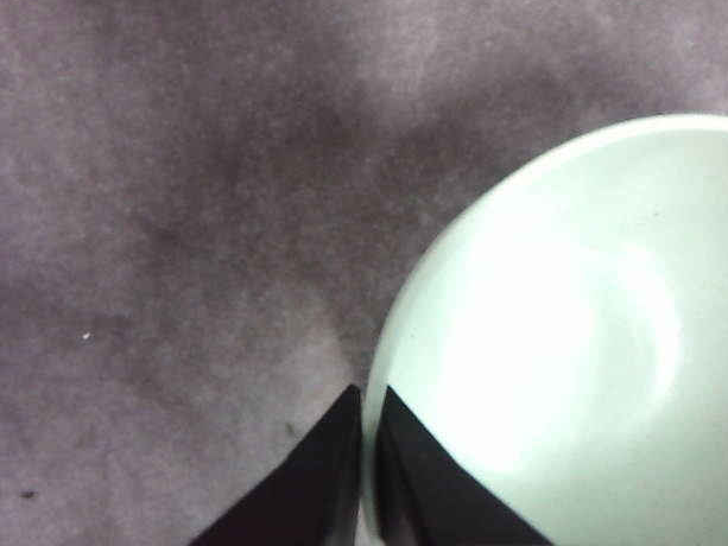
Work out how far point (349, 456) is from point (249, 514). Answer in centimeters. Tell me briefly. Around 2.3 centimeters, point to point.
Is point (164, 521) in excess of 40 centimeters from the lens? (yes/no) no
Say how much deeper point (704, 493) sits than point (349, 456). Answer in centimeters. Answer in a sentence. It's 5.4 centimeters deeper.
Quick one: depth of point (33, 277)? Answer in centimeters. Answer in a sentence. It's about 15.3 centimeters away.
